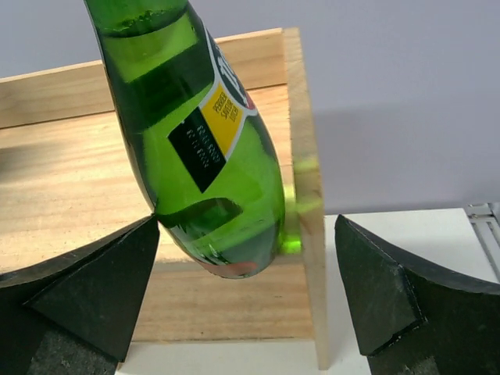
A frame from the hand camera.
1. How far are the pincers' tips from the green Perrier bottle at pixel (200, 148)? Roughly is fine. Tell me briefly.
The green Perrier bottle at pixel (200, 148) sits 0.05 m from the gripper's fingertips.
